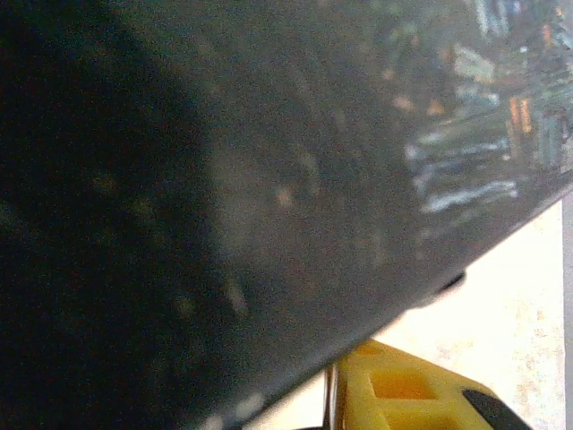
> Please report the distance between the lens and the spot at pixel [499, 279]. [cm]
28
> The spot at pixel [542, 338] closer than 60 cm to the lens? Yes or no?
yes
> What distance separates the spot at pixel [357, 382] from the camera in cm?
7
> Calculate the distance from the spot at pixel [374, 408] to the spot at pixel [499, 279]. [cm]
28
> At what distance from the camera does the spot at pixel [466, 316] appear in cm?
24
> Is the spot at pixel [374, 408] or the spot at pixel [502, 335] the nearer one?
spot at pixel [374, 408]
